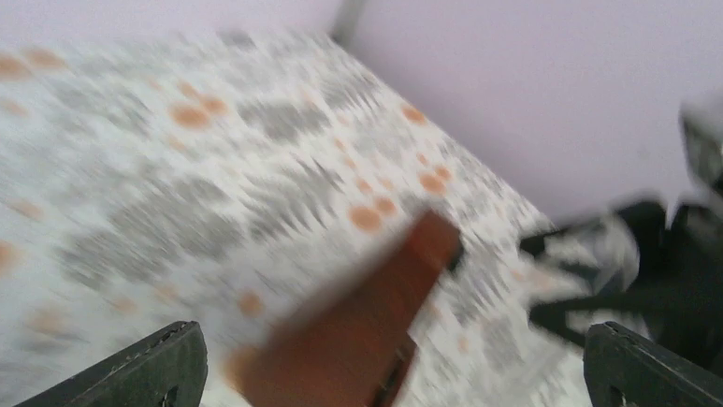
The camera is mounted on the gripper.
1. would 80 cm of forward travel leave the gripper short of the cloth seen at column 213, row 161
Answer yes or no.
No.
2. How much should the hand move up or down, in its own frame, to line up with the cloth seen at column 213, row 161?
Down by 8.1 cm.
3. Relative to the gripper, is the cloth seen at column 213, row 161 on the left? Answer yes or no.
Yes.
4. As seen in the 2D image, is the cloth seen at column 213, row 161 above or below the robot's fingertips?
Above.
